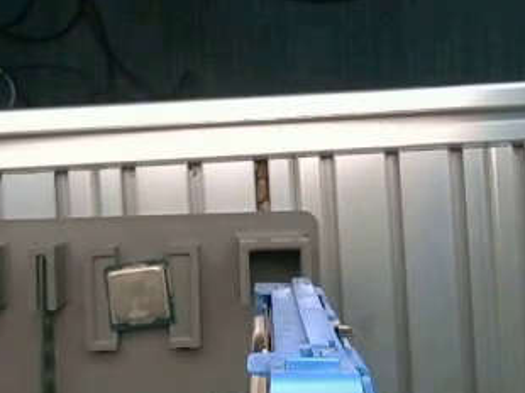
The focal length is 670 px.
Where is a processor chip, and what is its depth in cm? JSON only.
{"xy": [138, 287], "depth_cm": 38.0}
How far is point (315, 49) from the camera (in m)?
1.249
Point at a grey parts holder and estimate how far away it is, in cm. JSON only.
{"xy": [73, 390], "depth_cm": 38.8}
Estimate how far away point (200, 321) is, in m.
0.387
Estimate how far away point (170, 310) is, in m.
0.381
